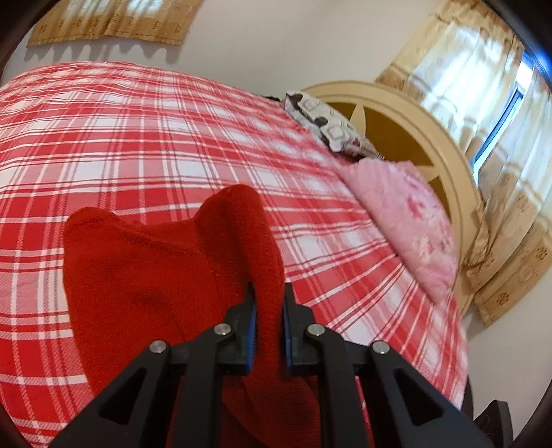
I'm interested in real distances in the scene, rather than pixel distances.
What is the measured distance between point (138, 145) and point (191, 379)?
0.353 meters

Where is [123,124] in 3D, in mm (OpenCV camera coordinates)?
(-277, -209, 289)

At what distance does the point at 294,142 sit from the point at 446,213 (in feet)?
2.620

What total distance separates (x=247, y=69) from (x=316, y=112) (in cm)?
114.9

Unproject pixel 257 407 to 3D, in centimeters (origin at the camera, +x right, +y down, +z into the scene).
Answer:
(-0.6, 9.0, 8.2)

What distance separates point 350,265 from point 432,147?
90.9 centimetres

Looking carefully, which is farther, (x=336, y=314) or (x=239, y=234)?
(x=336, y=314)

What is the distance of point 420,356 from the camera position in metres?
0.274

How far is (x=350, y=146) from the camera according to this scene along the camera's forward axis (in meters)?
0.865

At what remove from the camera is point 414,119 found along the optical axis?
79.8 cm

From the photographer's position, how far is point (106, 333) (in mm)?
111

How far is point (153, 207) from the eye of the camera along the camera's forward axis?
225 millimetres

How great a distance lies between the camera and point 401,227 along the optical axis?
0.555 metres

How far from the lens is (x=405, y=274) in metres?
0.482

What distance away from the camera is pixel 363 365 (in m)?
0.063

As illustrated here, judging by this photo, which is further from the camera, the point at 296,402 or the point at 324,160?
the point at 324,160

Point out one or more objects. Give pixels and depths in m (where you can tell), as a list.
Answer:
- bedspread (138, 138): 0.287 m
- pink floral pillow (407, 221): 0.563 m
- cream arched headboard (424, 138): 0.775 m
- grey patterned pillow (328, 128): 0.857 m
- red garment (145, 276)

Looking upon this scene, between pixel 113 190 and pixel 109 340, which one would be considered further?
pixel 113 190
